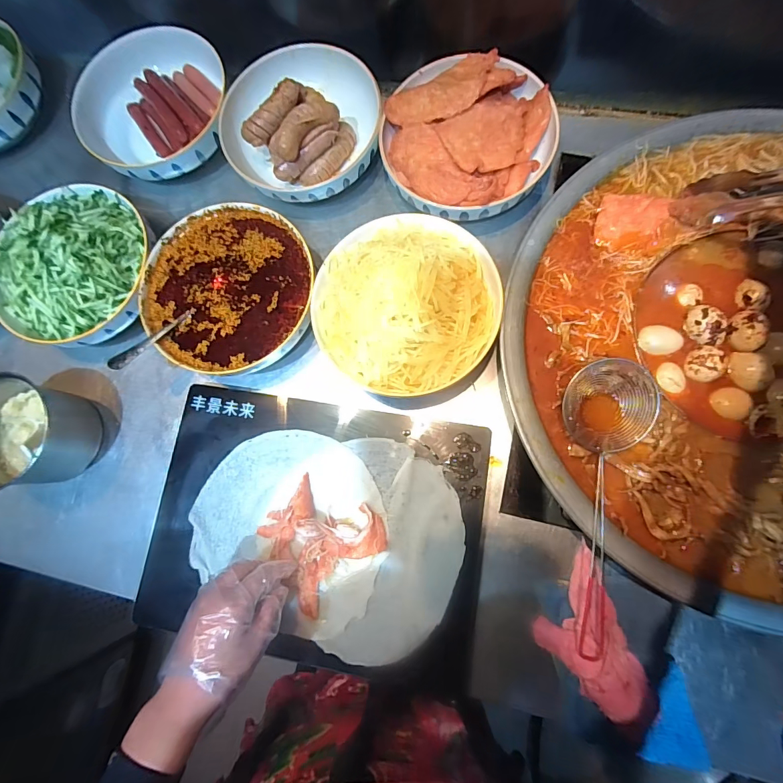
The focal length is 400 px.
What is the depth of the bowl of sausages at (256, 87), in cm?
56.4
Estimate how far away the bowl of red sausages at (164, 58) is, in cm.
60.9
